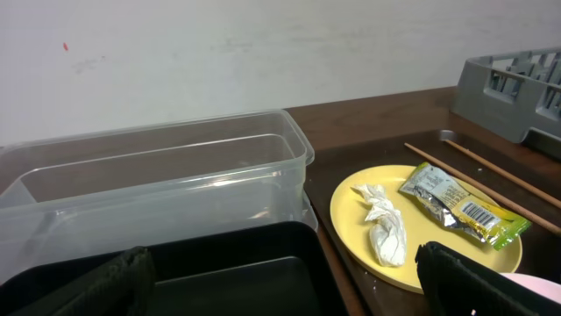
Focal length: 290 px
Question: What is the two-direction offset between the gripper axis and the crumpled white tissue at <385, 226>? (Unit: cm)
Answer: 10.3 cm right / 11.3 cm down

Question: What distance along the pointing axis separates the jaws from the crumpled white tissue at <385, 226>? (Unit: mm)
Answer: 155 mm

